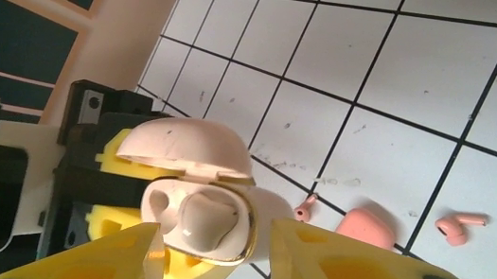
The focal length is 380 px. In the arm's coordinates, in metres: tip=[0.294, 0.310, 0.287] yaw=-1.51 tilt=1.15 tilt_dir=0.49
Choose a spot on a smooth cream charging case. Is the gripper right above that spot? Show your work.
Smooth cream charging case: pixel (214, 218)
Going straight down, the gripper lands at: (247, 245)
Gap right in the image ≈ -0.006 m
Gap up in the image ≈ 0.007 m
Image right, in the arm's axes = (cos(yaw), sin(yaw)) = (cos(-1.51), sin(-1.51)) = (0.061, -0.998)
Image up, in the arm's axes = (-sin(yaw), cos(yaw)) = (0.998, 0.061)
Move = gap right * image right + gap up * image up = -0.006 * (0.061, -0.998) + 0.007 * (0.998, 0.061) = (0.007, 0.006) m
New position = tip + move = (0.294, 0.310) + (0.007, 0.006) = (0.301, 0.316) m
Length of the move = sqrt(0.007^2 + 0.006^2) = 0.009 m
Lined up (within 0.02 m)? 0.009 < 0.02, so yes
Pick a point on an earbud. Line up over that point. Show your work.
Earbud: pixel (450, 226)
Going straight down, the gripper lands at: (247, 245)
Gap right in the image ≈ -0.004 m
Gap up in the image ≈ 0.038 m
Image right, in the arm's axes = (cos(yaw), sin(yaw)) = (cos(-1.51), sin(-1.51)) = (0.061, -0.998)
Image up, in the arm's axes = (-sin(yaw), cos(yaw)) = (0.998, 0.061)
Move = gap right * image right + gap up * image up = -0.004 * (0.061, -0.998) + 0.038 * (0.998, 0.061) = (0.038, 0.006) m
New position = tip + move = (0.294, 0.310) + (0.038, 0.006) = (0.332, 0.316) m
Length of the move = sqrt(0.038^2 + 0.006^2) = 0.038 m
Lined up before the move (within 0.02 m)? 0.038 >= 0.02, so no
